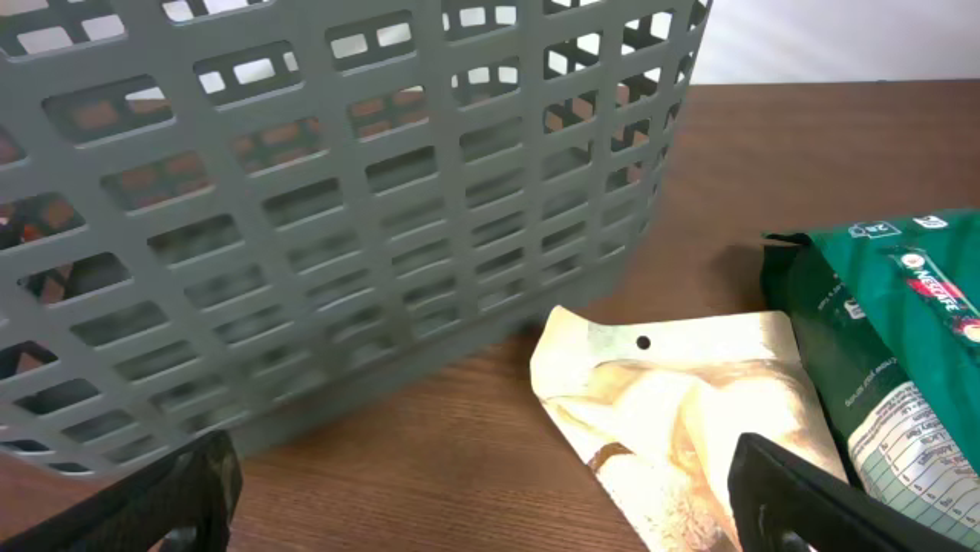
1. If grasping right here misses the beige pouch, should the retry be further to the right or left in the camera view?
Right
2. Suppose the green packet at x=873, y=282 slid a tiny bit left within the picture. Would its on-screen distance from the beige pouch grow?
No
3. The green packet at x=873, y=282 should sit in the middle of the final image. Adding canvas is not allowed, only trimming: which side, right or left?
Left
